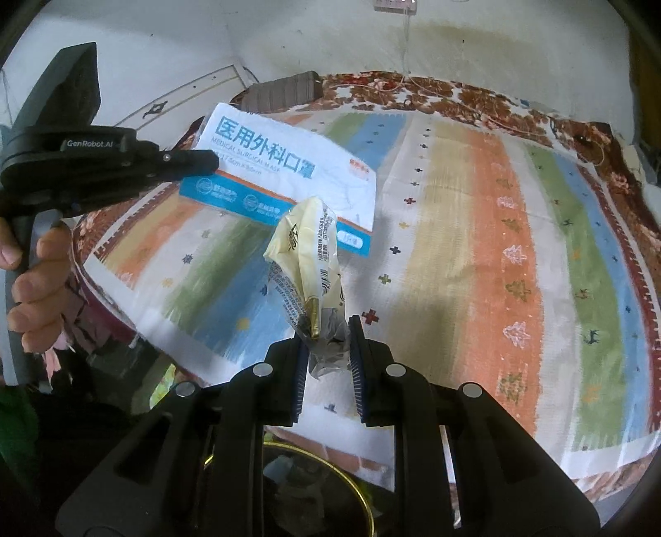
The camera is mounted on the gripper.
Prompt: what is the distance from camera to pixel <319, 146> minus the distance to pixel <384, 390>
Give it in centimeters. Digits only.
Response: 13.3

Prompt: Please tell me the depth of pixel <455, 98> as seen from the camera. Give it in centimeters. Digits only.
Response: 74.0

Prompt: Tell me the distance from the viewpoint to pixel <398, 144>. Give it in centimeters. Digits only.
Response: 56.6

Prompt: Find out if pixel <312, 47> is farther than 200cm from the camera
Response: No.

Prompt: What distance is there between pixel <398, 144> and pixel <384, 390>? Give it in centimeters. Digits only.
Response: 61.4

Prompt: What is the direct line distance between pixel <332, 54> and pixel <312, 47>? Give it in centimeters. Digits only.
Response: 11.5

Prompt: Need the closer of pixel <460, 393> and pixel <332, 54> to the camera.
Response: pixel <460, 393>

